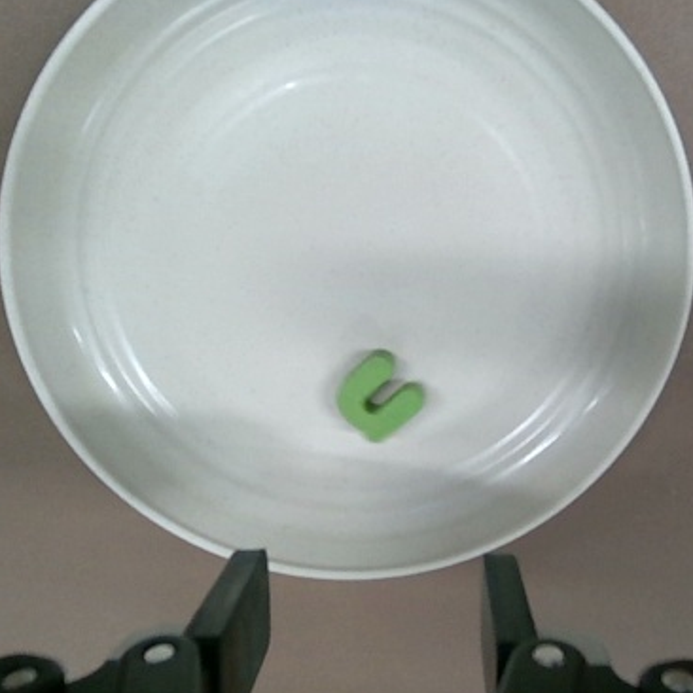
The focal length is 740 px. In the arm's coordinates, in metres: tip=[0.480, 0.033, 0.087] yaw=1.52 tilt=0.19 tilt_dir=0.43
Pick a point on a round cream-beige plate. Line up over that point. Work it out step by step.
Round cream-beige plate: at (197, 99)
Where the gripper would land: (368, 440)
Error right in the image ≈ -0.045 m
Error up in the image ≈ 0.108 m
Image right, in the arm's axes = (cos(yaw), sin(yaw)) = (cos(1.52), sin(1.52)) = (0.051, 0.999)
Image up, in the arm's axes = (-sin(yaw), cos(yaw)) = (-0.999, 0.051)
Move = error right × image right + error up × image up = -0.045 × (0.051, 0.999) + 0.108 × (-0.999, 0.051) = (-0.110, -0.039) m
New position = tip + move = (0.480, 0.033) + (-0.110, -0.039) = (0.370, -0.006) m
Distance to move = √((-0.110)² + (-0.039)²) = 0.117 m
Lined up before moving (within 0.02 m)? 0.117 ≥ 0.02, so no
